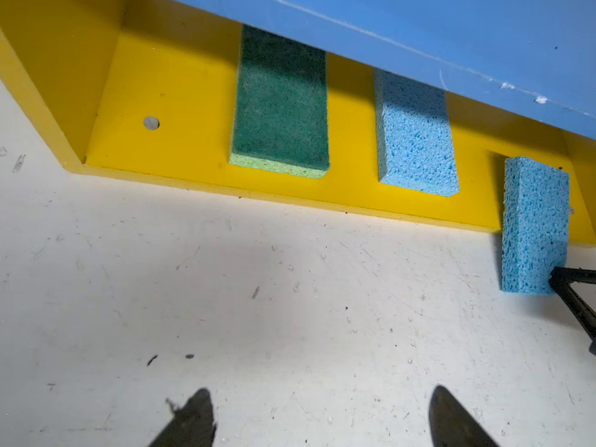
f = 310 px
how far between the dark green sponge @ <281, 99> and the light blue sponge @ <415, 137>
[centimeters] 12.4
how far between point <391, 445> and point <284, 183>
[centimeters] 18.6
how far between point <526, 172> and point <214, 331>
[centimeters] 31.0
how far between point <304, 194> and point <12, 401>
[centimeters] 19.2
For this image, is the light blue sponge @ <415, 137> less than 20 centimetres away from the camera? Nope
Which of these is closer to the viewer: point <12, 401> or the dark green sponge @ <281, 99>? point <12, 401>
